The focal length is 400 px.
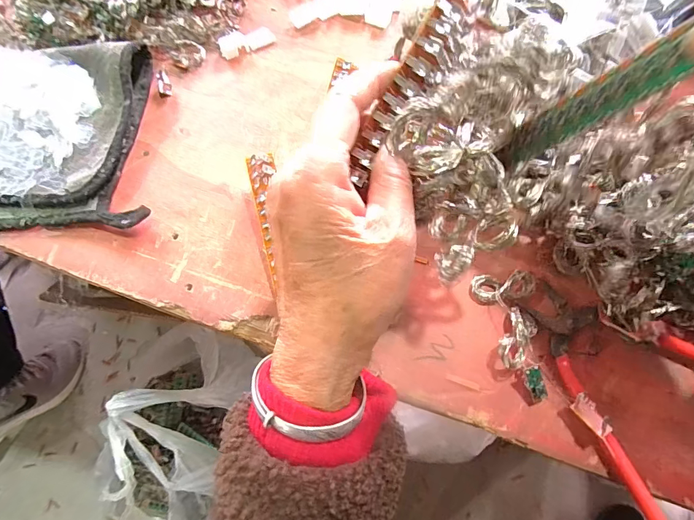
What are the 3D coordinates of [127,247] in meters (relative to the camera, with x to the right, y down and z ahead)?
(-0.171, -0.010, 0.309)

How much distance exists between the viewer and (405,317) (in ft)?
0.906

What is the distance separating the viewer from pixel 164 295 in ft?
0.941

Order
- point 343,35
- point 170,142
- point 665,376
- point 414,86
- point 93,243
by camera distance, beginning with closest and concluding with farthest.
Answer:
point 414,86
point 665,376
point 93,243
point 170,142
point 343,35

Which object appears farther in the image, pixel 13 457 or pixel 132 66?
pixel 13 457

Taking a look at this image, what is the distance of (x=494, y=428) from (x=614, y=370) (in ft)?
0.303

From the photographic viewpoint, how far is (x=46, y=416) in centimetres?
76.4

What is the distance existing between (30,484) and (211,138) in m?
0.790

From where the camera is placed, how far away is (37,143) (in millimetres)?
338

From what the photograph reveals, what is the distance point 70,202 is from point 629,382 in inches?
16.88

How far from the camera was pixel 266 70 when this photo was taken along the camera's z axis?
0.395 m

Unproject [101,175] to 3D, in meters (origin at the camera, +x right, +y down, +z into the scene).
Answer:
(-0.198, -0.068, 0.321)

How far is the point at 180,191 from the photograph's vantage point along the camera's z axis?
1.081ft

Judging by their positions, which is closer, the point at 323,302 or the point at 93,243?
the point at 323,302

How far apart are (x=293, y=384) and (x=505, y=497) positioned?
2.265ft

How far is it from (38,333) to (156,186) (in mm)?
692

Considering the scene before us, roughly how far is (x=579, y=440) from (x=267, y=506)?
0.192 metres

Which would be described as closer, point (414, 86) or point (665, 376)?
point (414, 86)

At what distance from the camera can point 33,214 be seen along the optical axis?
0.315 metres

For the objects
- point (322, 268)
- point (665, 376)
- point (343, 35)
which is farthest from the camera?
point (343, 35)

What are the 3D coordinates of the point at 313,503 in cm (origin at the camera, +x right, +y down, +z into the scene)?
(-1.4, 10.4, 16.9)

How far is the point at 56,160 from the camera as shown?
330 mm

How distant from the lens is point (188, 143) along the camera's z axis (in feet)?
1.170
